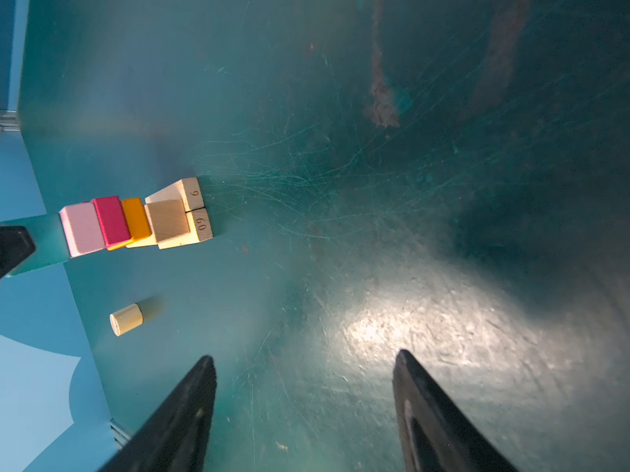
the depth at the tan cylinder at <126, 319>? Roughly is fine. Don't use digits. Thirty-five centimetres.
From where this photo was taken, how far away is point <227, 112>? Roughly is fine. Don't use digits. Eighteen centimetres.
What is the direct line distance between point <227, 112> and the tan cylinder at <126, 319>? Roughly is fine. Don't use digits. Thirty-two centimetres.
Depth comparison between point <95, 230> and point <564, 443>: which is farther? Point <95, 230>.
How far from the camera would you say point <605, 380> is? Roughly is fine. Don't use digits. Eleven centimetres.
I need to know which of point <52, 363> and point <372, 359> is farther from the camera. Point <52, 363>.
the depth at point <88, 101>? Roughly is fine. Don't use digits. Thirty-one centimetres.
Can you measure point <95, 230> to point <52, 363>? Roughly is fine. Don't use digits. Sixty-seven centimetres.
